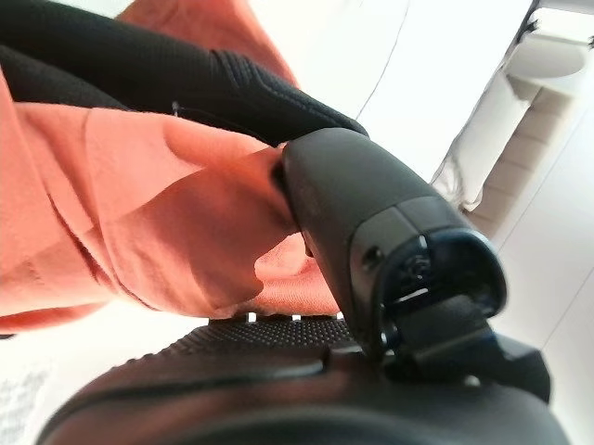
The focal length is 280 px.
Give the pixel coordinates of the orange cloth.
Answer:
(140,205)

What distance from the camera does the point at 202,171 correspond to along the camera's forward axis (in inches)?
3.76

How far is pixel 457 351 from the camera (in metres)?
0.049

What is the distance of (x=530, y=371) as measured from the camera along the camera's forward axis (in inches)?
2.04
